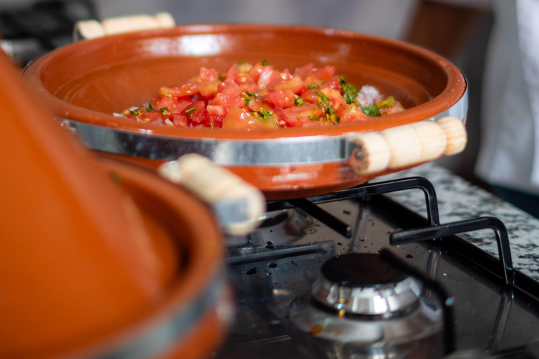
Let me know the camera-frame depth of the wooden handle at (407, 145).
45.8 centimetres
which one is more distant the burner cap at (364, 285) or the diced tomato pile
the diced tomato pile
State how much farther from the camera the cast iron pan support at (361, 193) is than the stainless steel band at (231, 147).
10.0 centimetres
